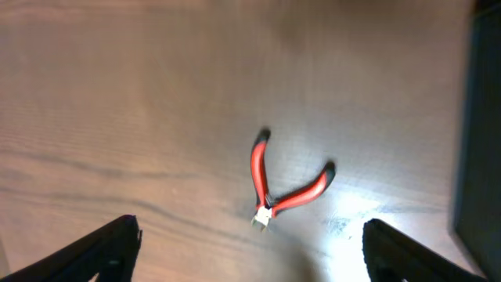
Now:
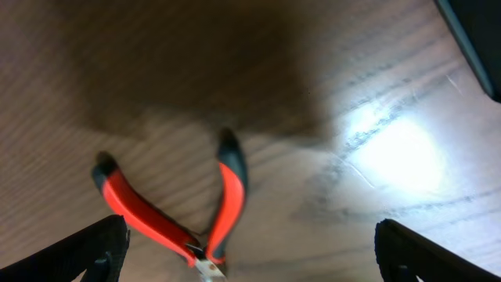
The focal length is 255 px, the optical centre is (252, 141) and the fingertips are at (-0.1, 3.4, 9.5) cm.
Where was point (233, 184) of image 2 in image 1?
[317, 187]
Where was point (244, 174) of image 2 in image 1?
[326, 186]
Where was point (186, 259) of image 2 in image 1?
[258, 204]
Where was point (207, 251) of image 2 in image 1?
[272, 208]
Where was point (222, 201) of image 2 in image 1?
[302, 191]
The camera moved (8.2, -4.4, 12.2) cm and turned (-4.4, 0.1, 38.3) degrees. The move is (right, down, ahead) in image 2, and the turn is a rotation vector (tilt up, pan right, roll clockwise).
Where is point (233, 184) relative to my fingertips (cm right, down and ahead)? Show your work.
Match in image 1: (317, 187)
Lens distortion: small
Without the rotation = (317, 187) rotated by (4.4, -0.1, -38.3) degrees = (324, 119)
Shift in x = 324 - 233 = 91 px
Pixels from centre = 324 - 252 = 72 px
Depth = (focal length * move right - pixels from centre * move ahead) / shift = (255 * 8.2 - 72 * 12.2) / 91 = (2091 - 878.4) / 91 = 1212.6 / 91 = 13.3 cm
Right of the camera = (x - centre x) * depth / focal length = (233 - 252) * 13.3 / 255 = -1.0 cm
Down from the camera = (y - centre y) * depth / focal length = (184 - 141) * 13.3 / 255 = 2.2 cm
From the fingertips = (right, down, depth) - fingertips = (-1.0, 2.2, 13.3) - (-0.1, 3.4, 9.5) = (-0.9, -1.2, 3.8) cm
If I closed now, would that point be between the fingertips? no
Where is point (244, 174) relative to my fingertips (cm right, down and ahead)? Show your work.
Match in image 1: (326, 186)
Lens distortion: small
Without the rotation = (326, 186) rotated by (4.4, -0.1, -38.3) degrees = (331, 112)
Shift in x = 331 - 244 = 87 px
Pixels from centre = 331 - 252 = 79 px
Depth = (focal length * move right - pixels from centre * move ahead) / shift = (255 * 8.2 - 79 * 12.2) / 87 = (2091 - 963.8) / 87 = 1127.2 / 87 = 13.0 cm
Right of the camera = (x - centre x) * depth / focal length = (244 - 252) * 13.0 / 255 = -0.4 cm
Down from the camera = (y - centre y) * depth / focal length = (174 - 141) * 13.0 / 255 = 1.7 cm
From the fingertips = (right, down, depth) - fingertips = (-0.4, 1.7, 13.0) - (-0.1, 3.4, 9.5) = (-0.3, -1.7, 3.5) cm
If I closed now, would that point be between the fingertips? no
